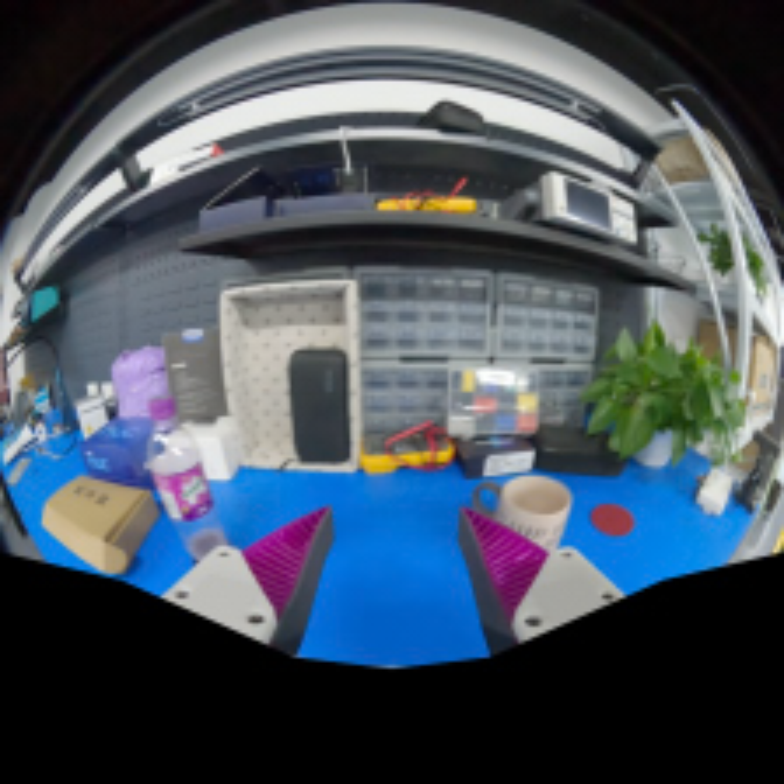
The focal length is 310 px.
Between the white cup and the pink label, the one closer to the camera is the pink label.
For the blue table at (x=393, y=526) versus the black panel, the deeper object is the black panel.
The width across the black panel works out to 0.102 meters.
